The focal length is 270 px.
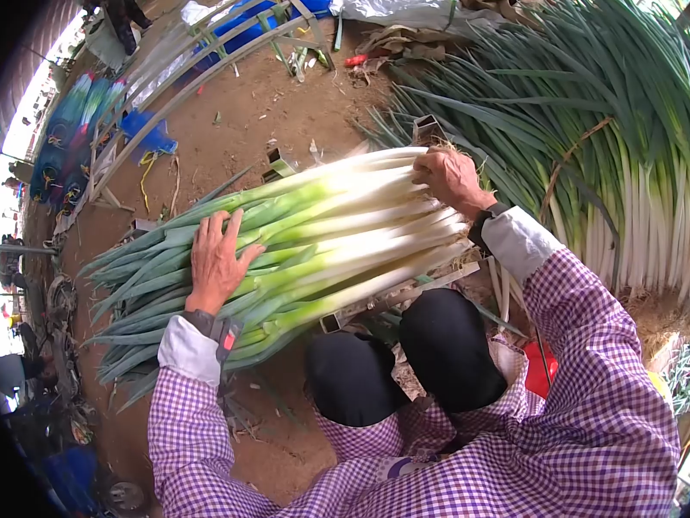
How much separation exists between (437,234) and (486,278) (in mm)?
413

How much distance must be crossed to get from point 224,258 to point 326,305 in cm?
17.5

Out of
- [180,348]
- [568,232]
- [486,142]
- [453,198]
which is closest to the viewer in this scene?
[180,348]

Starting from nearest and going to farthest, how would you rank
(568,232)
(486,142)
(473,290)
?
(568,232), (486,142), (473,290)

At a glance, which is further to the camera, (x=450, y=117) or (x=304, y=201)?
(x=450, y=117)

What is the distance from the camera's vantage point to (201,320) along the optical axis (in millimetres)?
323

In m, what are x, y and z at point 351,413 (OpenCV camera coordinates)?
(0.004, 0.203, 0.307)

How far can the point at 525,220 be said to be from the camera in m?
0.277

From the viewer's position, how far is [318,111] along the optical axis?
89.0 cm

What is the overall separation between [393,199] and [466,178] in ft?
0.454

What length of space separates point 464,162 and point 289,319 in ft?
1.236

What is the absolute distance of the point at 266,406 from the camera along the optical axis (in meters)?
0.867

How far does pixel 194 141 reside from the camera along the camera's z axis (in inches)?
39.61

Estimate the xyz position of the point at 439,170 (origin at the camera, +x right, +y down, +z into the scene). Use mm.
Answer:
(141, -134, 368)

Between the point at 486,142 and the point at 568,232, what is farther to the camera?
the point at 486,142

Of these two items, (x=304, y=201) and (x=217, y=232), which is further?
(x=304, y=201)

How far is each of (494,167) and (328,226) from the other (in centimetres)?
47.0

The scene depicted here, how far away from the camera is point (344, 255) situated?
1.352 feet

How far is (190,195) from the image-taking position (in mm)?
1004

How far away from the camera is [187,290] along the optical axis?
0.409 metres

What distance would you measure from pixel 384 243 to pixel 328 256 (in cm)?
8.9

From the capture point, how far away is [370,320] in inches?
30.38

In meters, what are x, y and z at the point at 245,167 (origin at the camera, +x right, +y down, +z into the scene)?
(-0.388, -0.343, 0.921)
